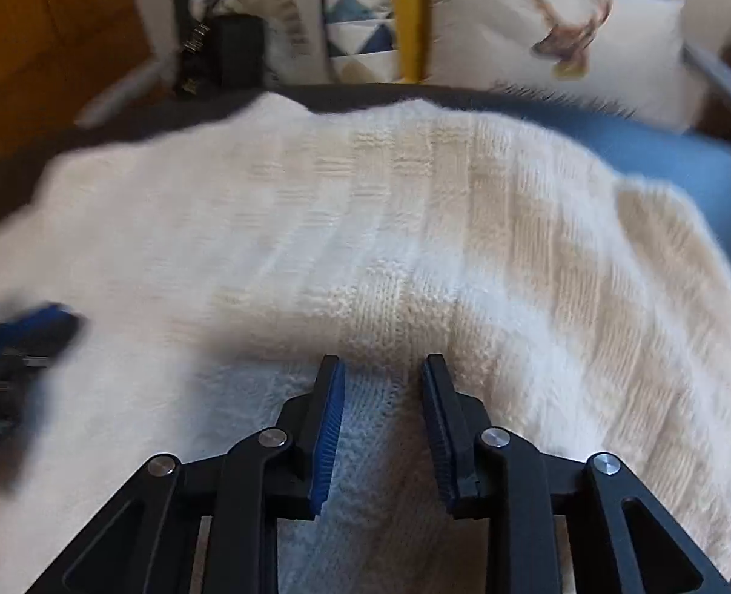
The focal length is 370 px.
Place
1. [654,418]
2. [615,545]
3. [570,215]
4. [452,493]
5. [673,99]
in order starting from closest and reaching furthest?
[615,545], [452,493], [654,418], [570,215], [673,99]

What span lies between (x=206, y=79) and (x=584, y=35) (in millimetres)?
704

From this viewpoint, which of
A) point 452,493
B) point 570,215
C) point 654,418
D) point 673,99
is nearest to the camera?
point 452,493

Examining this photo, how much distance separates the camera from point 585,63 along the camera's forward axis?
45.5 cm

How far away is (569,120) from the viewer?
20.6cm

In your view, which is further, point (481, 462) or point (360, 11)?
point (360, 11)

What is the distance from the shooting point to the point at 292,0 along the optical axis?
1.777 ft

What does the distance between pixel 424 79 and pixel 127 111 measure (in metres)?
0.526

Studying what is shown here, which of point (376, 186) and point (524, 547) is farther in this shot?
point (376, 186)

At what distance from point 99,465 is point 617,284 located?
0.208 metres

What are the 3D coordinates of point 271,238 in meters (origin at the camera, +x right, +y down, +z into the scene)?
(-0.040, -0.024, 0.154)

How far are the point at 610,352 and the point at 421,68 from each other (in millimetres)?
716

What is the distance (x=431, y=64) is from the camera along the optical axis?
0.587m

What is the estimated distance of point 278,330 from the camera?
12.4 cm

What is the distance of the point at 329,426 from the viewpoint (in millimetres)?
90

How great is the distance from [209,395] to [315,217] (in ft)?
0.281

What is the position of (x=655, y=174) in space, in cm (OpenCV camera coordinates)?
(17.4, -7.1, 16.5)

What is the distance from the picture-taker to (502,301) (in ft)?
0.388

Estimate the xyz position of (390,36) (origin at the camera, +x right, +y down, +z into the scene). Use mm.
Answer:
(44, -492, 580)

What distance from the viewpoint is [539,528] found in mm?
52

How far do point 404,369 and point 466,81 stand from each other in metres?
0.622

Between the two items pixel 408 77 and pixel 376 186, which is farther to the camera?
pixel 408 77

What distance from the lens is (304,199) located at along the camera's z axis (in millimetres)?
166
